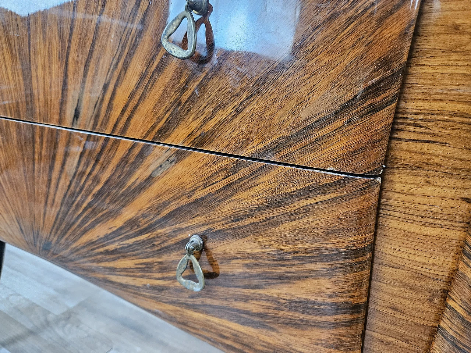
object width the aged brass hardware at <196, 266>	2.2 cm.
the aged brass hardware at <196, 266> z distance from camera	37.8 cm.
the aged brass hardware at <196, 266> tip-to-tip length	5.2 cm.
